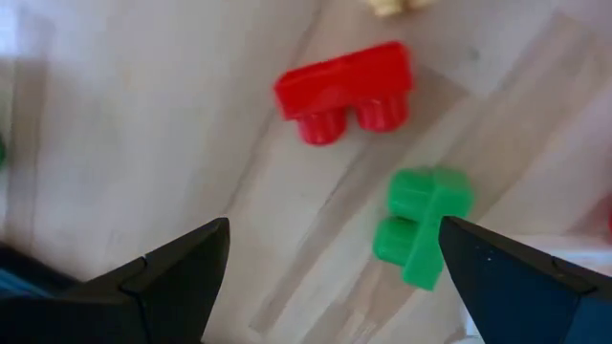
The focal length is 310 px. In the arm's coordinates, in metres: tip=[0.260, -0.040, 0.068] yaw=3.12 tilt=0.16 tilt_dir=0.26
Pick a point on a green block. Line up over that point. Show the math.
Green block: at (430, 191)
Going straight down, the gripper lands at: (347, 153)
Gap right in the image ≈ 0.045 m
Gap up in the image ≈ -0.010 m
Image right, in the arm's axes = (cos(yaw), sin(yaw)) = (cos(3.12), sin(3.12)) = (-1.000, 0.022)
Image up, in the arm's axes = (-sin(yaw), cos(yaw)) = (-0.022, -1.000)
Move = gap right · image right + gap up · image up = 0.045 · (-1.000, 0.022) + (-0.010) · (-0.022, -1.000) = (-0.045, 0.011) m
Target = tip + move = (0.260, -0.040) + (-0.045, 0.011) = (0.215, -0.029) m
Distance to move = √((-0.045)² + 0.011²) = 0.046 m
Lined up before the move (within 0.02 m)? 0.046 ≥ 0.02, so no
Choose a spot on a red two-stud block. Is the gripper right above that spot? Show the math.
Red two-stud block: at (360, 81)
Going straight down, the gripper lands at: (347, 153)
Gap right in the image ≈ 0.005 m
Gap up in the image ≈ 0.045 m
Image right, in the arm's axes = (cos(yaw), sin(yaw)) = (cos(3.12), sin(3.12)) = (-1.000, 0.022)
Image up, in the arm's axes = (-sin(yaw), cos(yaw)) = (-0.022, -1.000)
Move = gap right · image right + gap up · image up = 0.005 · (-1.000, 0.022) + 0.045 · (-0.022, -1.000) = (-0.006, -0.045) m
Target = tip + move = (0.260, -0.040) + (-0.006, -0.045) = (0.254, -0.085) m
Distance to move = √((-0.006)² + (-0.045)²) = 0.045 m
Lined up (within 0.02 m)? 0.045 ≥ 0.02, so no
